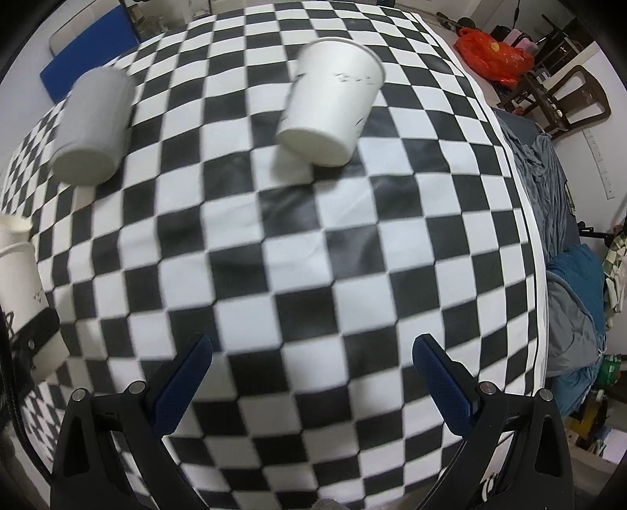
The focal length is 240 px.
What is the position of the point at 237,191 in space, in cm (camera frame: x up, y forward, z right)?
(5.8, 17.4, -5.8)

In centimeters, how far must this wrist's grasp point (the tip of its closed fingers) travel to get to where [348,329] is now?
5.3

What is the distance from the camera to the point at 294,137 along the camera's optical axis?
142 millimetres

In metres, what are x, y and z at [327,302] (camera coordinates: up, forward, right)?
(-0.026, 0.174, 0.011)

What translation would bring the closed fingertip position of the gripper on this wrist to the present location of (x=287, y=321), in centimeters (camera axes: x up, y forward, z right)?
(-0.3, 4.2, -2.0)

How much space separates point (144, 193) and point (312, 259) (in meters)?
0.16

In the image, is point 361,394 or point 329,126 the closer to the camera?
point 329,126

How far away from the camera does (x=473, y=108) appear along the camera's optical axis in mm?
204

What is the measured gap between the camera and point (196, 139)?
0.17m

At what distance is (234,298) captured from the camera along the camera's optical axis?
0.17m

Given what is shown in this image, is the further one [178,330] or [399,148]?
[399,148]

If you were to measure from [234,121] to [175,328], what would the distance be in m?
0.18

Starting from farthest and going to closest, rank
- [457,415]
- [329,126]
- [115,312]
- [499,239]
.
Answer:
[499,239] > [115,312] > [329,126] > [457,415]

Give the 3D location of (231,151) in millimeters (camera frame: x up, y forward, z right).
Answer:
(95, 176, -68)

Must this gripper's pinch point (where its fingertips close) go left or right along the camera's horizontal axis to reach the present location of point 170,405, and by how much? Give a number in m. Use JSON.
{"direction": "left", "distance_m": 0.053}

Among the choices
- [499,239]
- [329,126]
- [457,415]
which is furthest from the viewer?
[499,239]

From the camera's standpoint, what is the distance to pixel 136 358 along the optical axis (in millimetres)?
158

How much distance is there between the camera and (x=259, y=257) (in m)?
0.17

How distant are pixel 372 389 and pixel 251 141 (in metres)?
0.23

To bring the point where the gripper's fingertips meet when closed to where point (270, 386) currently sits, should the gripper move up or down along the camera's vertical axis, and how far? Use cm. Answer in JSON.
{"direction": "down", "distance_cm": 5.5}

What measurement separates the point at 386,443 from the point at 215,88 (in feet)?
1.24

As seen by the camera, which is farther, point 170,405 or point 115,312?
point 115,312

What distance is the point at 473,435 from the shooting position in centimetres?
4.4

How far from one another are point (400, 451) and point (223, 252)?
9.43 inches

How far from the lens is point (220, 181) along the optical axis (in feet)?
0.57

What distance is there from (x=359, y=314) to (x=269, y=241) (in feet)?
0.28

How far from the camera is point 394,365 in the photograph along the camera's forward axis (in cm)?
17.5
